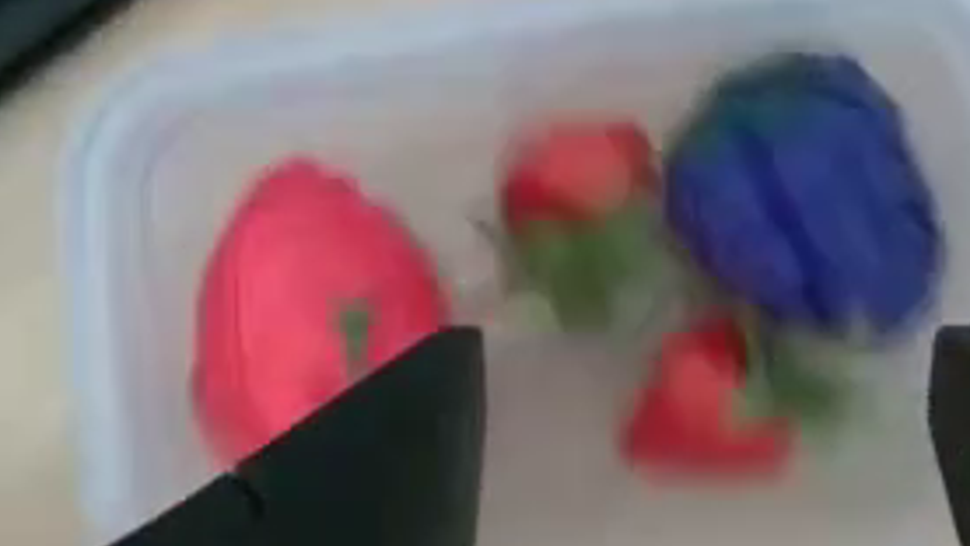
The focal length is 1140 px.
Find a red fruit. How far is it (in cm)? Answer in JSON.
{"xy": [695, 435], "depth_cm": 21.0}
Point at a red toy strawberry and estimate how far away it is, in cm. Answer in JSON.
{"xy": [579, 194], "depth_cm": 21.2}
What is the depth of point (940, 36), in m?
0.246
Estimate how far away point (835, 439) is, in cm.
23.9
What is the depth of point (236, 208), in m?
0.198
